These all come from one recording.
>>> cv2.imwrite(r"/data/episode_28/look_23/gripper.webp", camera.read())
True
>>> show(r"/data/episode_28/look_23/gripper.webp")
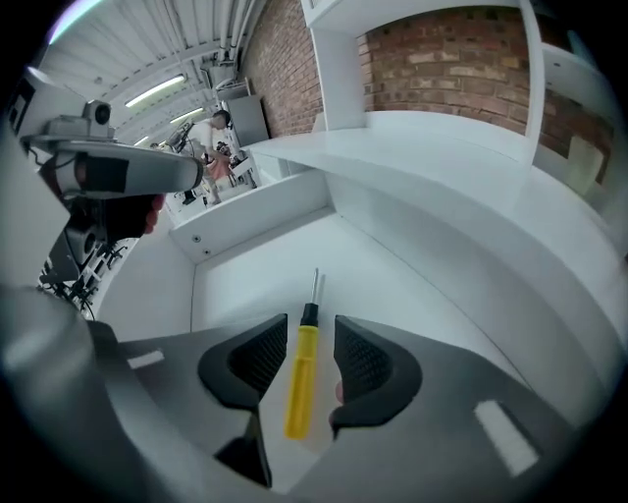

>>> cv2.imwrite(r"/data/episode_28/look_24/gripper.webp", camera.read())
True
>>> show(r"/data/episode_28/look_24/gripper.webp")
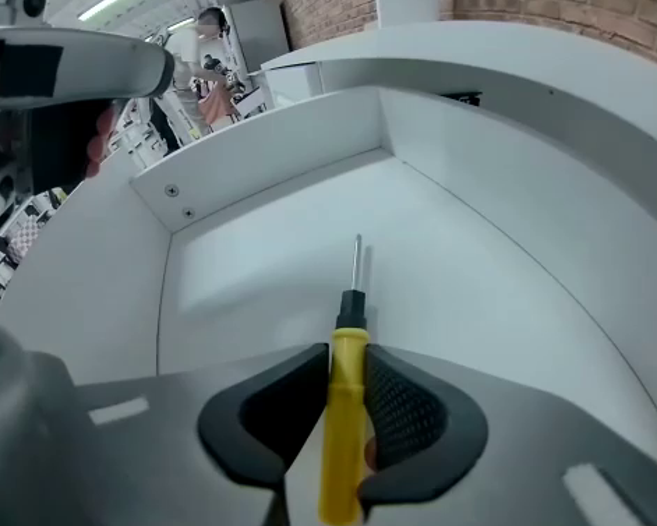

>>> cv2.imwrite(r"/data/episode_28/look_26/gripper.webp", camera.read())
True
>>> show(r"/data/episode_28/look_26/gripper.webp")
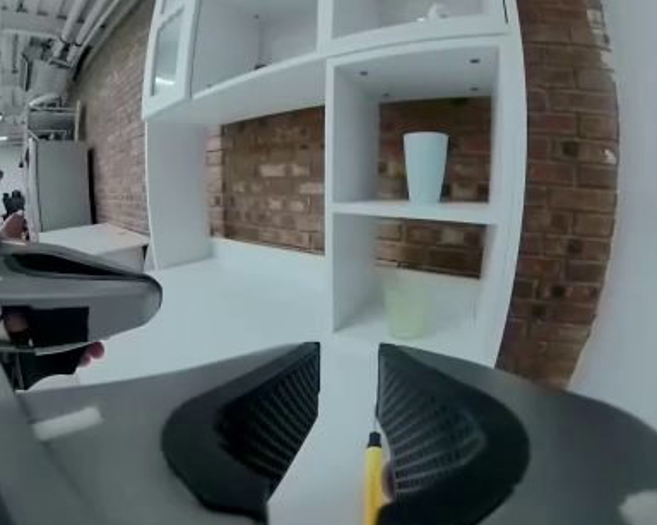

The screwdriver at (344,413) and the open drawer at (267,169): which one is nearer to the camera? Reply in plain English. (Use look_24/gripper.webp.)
The screwdriver.
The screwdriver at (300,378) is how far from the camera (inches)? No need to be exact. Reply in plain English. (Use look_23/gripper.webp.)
About 4 inches from the camera.
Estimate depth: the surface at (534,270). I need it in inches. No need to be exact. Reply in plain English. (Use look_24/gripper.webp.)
Approximately 4 inches.
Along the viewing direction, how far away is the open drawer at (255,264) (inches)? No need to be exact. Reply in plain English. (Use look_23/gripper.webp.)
It's roughly 8 inches from the lens.
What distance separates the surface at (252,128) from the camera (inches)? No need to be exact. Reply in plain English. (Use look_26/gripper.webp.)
34 inches or so.
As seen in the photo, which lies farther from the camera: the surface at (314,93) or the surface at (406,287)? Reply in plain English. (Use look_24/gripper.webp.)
That's the surface at (314,93).
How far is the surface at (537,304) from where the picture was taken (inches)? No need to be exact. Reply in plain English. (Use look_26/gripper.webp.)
The camera is 22 inches from the surface at (537,304).
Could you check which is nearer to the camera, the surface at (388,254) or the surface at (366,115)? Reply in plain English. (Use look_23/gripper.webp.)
The surface at (388,254) sits closer.
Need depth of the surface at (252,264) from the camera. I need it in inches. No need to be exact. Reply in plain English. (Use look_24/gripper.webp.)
The surface at (252,264) sits about 7 inches away.
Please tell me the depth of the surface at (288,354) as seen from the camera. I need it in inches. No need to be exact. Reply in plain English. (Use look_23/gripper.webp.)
5 inches.
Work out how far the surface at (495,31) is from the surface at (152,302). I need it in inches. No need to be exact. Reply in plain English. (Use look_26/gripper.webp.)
18 inches
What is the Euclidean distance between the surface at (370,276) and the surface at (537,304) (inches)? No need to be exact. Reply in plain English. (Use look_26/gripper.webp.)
I get 18 inches.
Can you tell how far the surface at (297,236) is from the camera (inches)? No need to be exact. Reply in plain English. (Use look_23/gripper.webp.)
10 inches, roughly.
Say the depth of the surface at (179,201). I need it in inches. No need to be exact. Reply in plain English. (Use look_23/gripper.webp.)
It's roughly 119 inches from the lens.
